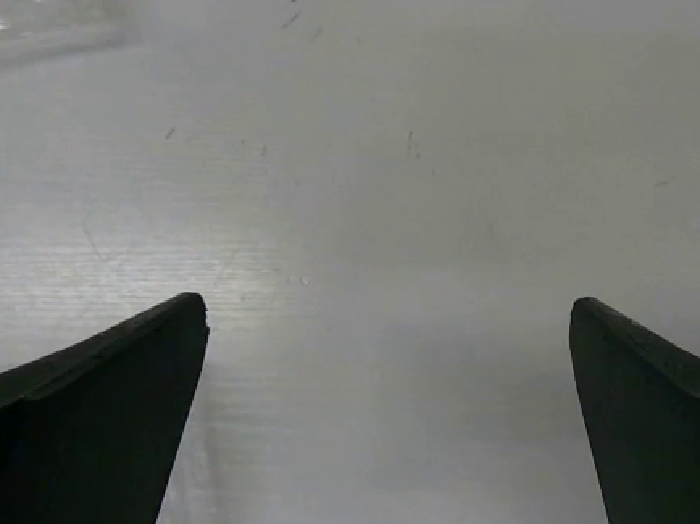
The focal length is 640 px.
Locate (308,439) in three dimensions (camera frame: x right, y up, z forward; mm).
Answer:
(-18, -80, 293)

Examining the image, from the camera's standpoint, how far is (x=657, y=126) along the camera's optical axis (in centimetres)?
29.1

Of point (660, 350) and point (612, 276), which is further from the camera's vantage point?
point (612, 276)

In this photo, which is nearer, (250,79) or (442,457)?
(442,457)

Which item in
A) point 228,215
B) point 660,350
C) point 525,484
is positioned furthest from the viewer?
point 228,215

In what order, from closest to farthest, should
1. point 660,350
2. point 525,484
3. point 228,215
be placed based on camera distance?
point 660,350, point 525,484, point 228,215

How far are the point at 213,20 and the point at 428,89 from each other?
0.112 metres

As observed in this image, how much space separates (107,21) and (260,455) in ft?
0.731

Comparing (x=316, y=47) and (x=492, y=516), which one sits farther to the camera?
(x=316, y=47)

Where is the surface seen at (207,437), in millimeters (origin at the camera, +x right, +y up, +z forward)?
(-64, -79, 297)

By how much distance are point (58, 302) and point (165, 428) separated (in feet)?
0.665

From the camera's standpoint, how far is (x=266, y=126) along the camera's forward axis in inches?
12.10

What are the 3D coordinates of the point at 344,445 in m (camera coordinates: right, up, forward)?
(-0.002, -0.083, 0.292)

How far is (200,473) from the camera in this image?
29.6 centimetres

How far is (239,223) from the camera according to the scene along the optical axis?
305 mm

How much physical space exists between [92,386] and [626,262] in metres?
0.251

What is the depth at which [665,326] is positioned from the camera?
0.283m

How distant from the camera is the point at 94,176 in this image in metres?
0.313

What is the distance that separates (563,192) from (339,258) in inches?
4.36

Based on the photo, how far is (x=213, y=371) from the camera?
30.0cm

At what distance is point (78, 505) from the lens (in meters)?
0.101

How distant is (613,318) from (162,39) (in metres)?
0.271

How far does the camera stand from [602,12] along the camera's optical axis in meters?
0.298
